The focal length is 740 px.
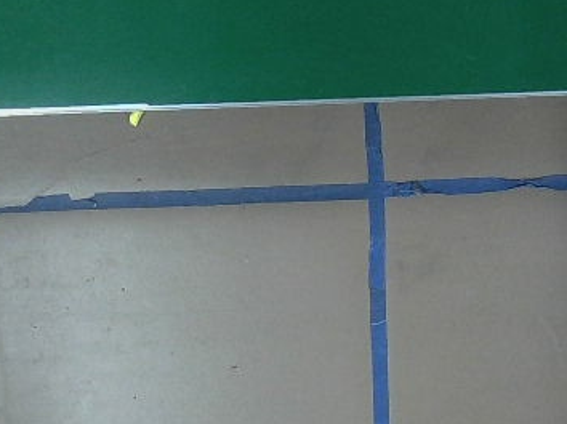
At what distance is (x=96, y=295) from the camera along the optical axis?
1.561 ft

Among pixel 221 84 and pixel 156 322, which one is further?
pixel 156 322

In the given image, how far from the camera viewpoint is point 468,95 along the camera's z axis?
1.272 ft

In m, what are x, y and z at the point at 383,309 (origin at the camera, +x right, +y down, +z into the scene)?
(0.064, 0.063, 0.470)

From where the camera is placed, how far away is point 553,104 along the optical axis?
17.97 inches

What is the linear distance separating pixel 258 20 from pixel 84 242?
184 millimetres

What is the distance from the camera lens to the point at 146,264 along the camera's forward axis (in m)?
0.473

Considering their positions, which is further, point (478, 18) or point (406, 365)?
point (406, 365)

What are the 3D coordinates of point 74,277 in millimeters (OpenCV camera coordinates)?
(-132, 42, 476)

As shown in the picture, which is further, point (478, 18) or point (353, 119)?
point (353, 119)

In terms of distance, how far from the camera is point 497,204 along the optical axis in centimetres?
46.2

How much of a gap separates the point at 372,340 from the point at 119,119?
0.692 ft

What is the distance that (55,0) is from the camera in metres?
0.391

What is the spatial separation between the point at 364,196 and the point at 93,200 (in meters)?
0.169

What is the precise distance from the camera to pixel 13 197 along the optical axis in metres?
0.473

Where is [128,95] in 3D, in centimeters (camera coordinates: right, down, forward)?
(-8.0, -6.0, 39.2)

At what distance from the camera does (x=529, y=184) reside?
1.504 feet

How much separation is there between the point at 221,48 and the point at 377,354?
0.704ft

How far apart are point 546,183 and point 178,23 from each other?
0.242m

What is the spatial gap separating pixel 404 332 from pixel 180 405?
15.3 centimetres

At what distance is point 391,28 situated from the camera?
38.6 centimetres
